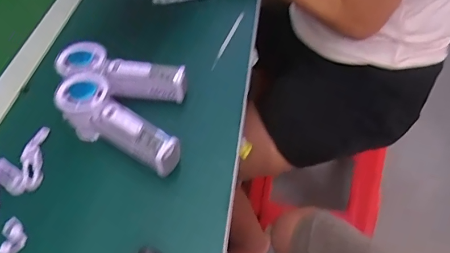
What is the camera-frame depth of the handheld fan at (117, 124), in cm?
46.4
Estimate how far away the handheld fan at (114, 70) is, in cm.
51.7
